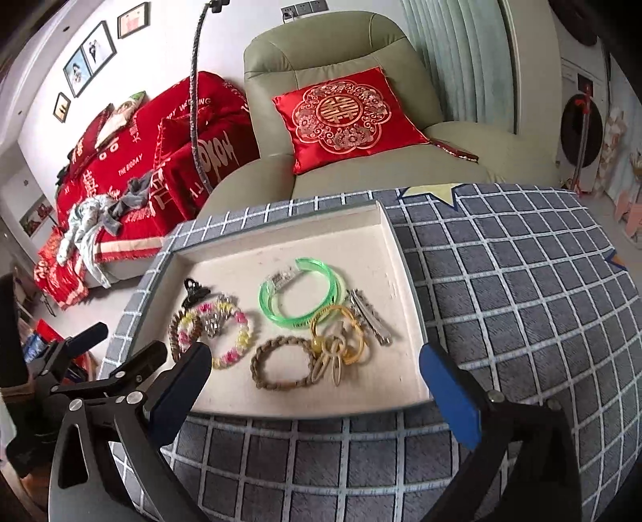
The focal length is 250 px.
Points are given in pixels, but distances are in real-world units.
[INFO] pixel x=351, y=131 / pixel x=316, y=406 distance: 70.2 cm
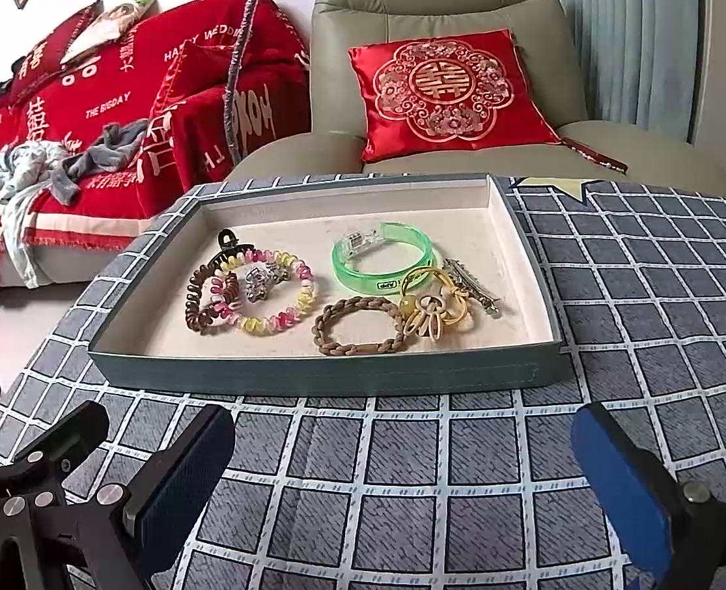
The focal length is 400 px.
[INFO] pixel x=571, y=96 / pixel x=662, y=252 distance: 86.0 cm
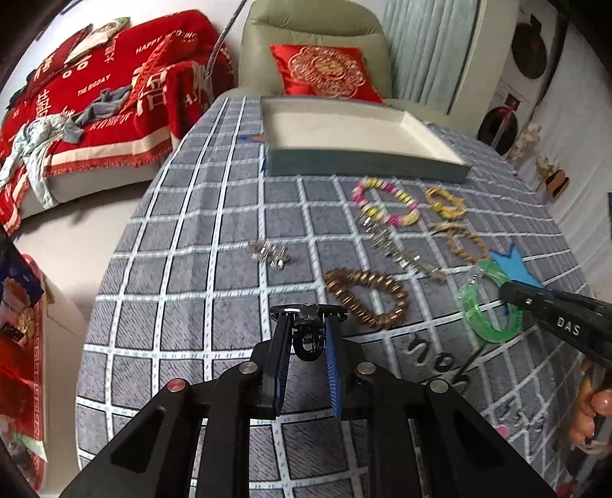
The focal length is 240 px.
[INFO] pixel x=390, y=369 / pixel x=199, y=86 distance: 113.8 cm
